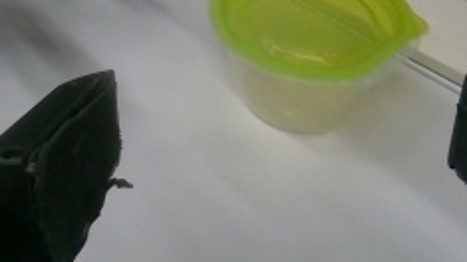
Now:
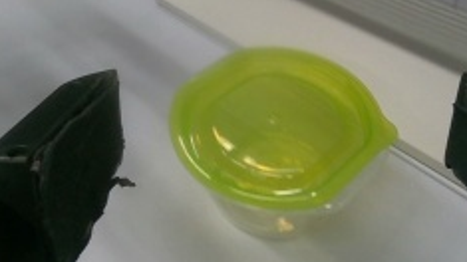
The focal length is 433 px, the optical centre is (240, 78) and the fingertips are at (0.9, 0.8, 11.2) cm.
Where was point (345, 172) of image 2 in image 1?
[377, 55]
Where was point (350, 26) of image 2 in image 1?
out of view
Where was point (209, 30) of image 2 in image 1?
out of view
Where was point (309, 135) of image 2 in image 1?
[338, 32]
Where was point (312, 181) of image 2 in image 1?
[345, 61]
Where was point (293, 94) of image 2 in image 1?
out of view
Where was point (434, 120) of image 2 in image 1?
[453, 39]
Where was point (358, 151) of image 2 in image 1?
[390, 40]
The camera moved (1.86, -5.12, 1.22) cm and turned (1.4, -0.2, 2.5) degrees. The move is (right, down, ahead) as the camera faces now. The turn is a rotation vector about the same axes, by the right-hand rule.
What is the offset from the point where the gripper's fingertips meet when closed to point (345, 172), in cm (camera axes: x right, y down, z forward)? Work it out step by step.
Same point in image 1: (377, 55)
Lens distortion: small
With the camera's turn undone = (377, 55) rotated by (-1.4, 0.2, -2.5) degrees = (378, 60)
Disparity in y = 60 - 172 = -112 px
Pixels from centre = 60 - 78 = -18 px
Depth = (focal length × move down - pixels from centre × move ahead) / disparity = (433 × (-5.12) - (-18) × 1.22) / (-112) = (-2216.96 - (-21.96)) / (-112) = -2195 / (-112) = 19.6 cm
Right of the camera = (x - centre x) × depth / focal length = (345 - 240) × 19.6 / 433 = 4.8 cm
Down from the camera = (y - centre y) × depth / focal length = (172 - 78) × 19.6 / 433 = 4.3 cm
Offset = (right, down, depth) - fingertips = (4.8, 4.3, 19.6) - (0.9, 0.8, 11.2) = (3.9, 3.5, 8.4) cm
Would the fingertips close on that exact spot? no
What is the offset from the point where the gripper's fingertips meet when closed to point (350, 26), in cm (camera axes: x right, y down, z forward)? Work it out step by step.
Same point in image 1: out of view, so can't triangulate
Depth by eye ≈ 34.7 cm
Right of the camera = (x - centre x) × depth / focal length = (350 - 240) × 34.7 / 433 = 8.8 cm
Down from the camera = (y - centre y) × depth / focal length = (26 - 78) × 34.7 / 433 = -4.2 cm
Offset = (right, down, depth) - fingertips = (8.8, -4.2, 34.7) - (0.9, 0.8, 11.2) = (7.9, -5.0, 23.5) cm
Would the fingertips close on that exact spot? no
